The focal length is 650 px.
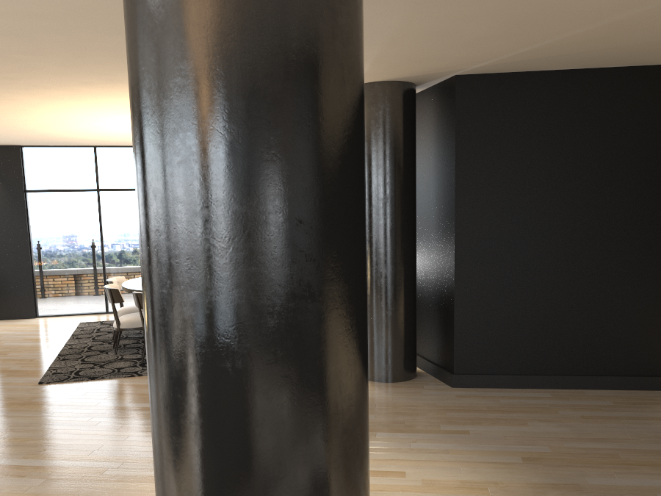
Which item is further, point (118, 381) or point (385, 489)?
point (118, 381)

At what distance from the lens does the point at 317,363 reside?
2.21 metres

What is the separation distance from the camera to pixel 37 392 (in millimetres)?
5937

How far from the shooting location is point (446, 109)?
5.85m

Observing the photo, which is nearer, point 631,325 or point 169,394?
point 169,394

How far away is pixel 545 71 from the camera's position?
5575 millimetres

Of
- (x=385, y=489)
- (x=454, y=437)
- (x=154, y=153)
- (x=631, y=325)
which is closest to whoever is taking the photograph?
(x=154, y=153)

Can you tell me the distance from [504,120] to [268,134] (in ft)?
13.1

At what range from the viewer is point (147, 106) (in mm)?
2053

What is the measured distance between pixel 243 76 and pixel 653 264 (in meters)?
4.67

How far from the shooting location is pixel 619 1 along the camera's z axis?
12.4ft

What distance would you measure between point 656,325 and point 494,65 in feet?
8.56

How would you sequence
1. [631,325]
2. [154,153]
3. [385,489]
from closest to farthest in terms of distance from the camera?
[154,153] → [385,489] → [631,325]

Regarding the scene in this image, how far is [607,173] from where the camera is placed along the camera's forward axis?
18.2 feet

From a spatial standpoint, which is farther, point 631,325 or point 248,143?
point 631,325

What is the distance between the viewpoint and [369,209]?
6.00 metres

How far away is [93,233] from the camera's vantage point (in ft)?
35.1

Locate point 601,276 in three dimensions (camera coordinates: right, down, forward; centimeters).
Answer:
(234, 25, 560)

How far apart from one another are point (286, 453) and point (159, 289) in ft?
2.28

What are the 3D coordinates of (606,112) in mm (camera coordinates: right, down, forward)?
(2293, -1122, 5529)

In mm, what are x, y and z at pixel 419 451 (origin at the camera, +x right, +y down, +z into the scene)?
(596, 1366, 4259)

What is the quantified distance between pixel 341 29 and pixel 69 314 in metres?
9.61

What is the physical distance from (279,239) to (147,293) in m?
0.47
